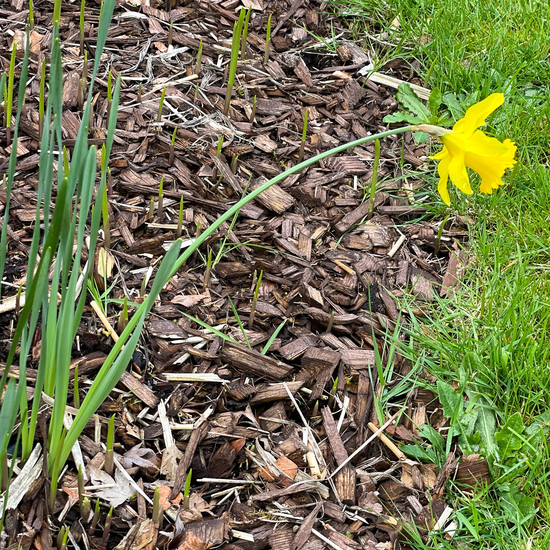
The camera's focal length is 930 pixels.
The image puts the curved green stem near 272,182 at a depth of 56 cm.
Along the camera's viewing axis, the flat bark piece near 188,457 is 67 cm out.
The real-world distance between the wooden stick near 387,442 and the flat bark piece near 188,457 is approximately 16 cm.
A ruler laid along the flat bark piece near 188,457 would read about 6 cm.
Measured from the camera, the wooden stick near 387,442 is 71 cm away.
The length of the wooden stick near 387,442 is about 4 cm.
